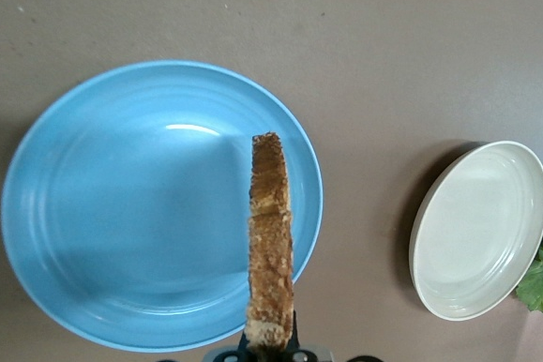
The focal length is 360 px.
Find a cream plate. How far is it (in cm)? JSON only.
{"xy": [479, 223], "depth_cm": 40.1}
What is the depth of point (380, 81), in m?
0.307
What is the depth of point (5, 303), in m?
0.230
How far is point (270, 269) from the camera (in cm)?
12.7
